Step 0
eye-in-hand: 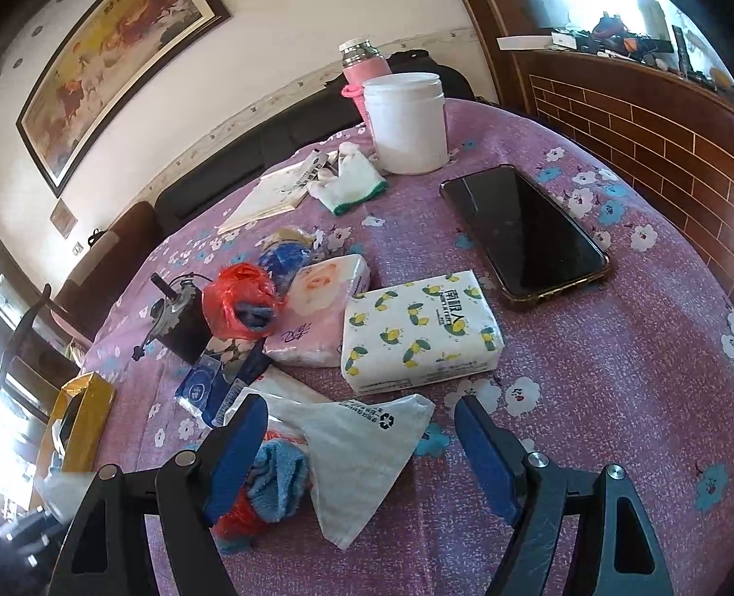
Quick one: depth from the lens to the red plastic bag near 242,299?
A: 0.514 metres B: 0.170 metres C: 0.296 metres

B

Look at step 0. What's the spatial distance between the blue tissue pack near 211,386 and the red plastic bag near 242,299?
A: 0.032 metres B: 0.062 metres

B

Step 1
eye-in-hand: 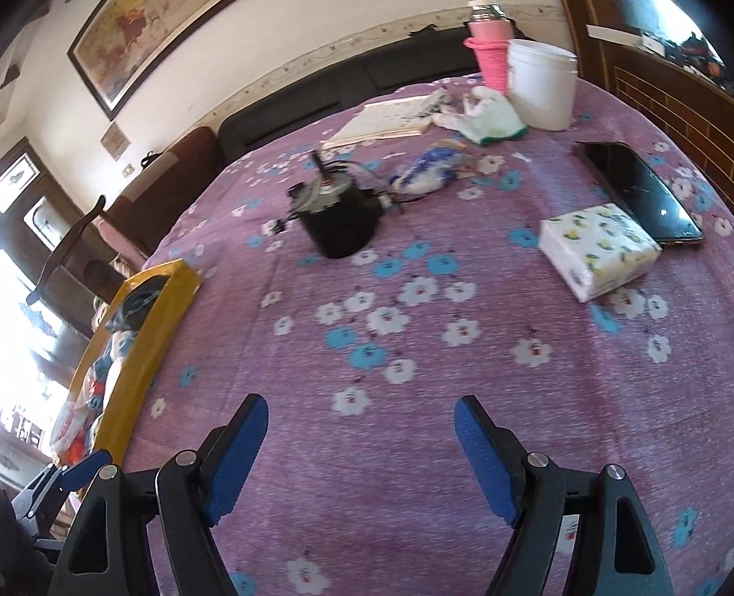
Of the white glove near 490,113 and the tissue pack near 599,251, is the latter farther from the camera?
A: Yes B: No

B

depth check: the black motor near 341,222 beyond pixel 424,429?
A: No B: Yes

B

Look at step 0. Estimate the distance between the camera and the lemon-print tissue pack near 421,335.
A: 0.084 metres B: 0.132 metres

B

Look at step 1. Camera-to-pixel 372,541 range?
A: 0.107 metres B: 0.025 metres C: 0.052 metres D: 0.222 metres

A

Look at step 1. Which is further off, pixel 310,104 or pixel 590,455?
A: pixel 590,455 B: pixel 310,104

B

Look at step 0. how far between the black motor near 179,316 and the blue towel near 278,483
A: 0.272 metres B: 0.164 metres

B

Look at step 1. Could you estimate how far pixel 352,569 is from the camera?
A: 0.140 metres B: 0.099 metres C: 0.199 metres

B

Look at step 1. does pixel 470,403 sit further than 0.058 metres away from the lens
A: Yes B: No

A

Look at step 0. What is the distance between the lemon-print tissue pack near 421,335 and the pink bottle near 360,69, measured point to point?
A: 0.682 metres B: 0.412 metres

B

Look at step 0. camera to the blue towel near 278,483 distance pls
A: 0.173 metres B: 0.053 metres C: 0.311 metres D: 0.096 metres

D

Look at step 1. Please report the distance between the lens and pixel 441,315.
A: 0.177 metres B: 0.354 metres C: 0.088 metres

A

